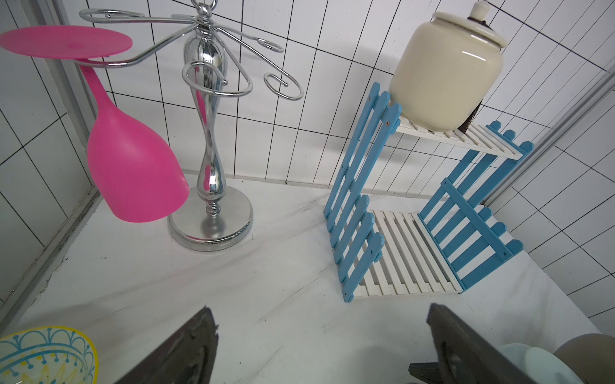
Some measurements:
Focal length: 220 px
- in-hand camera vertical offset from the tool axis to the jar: 0.10 m up
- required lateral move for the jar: right
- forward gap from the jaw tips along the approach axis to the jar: 0.23 m
